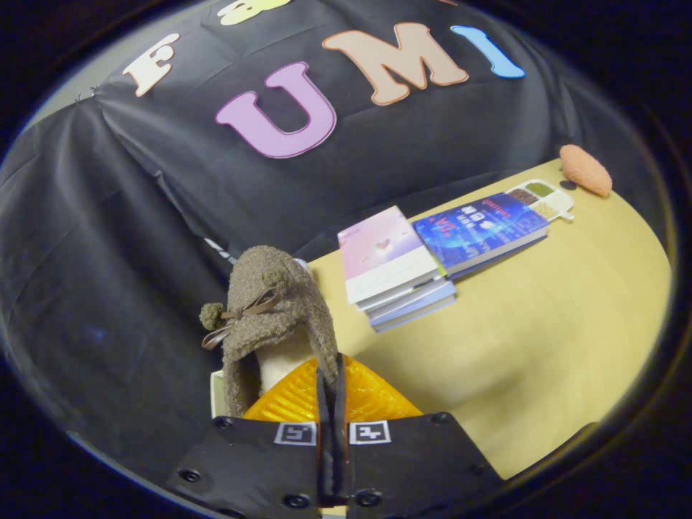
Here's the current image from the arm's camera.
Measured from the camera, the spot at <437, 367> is 31 centimeters away.
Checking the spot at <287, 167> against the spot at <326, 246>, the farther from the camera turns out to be the spot at <326, 246>.
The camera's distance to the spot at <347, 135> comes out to 57 centimeters.
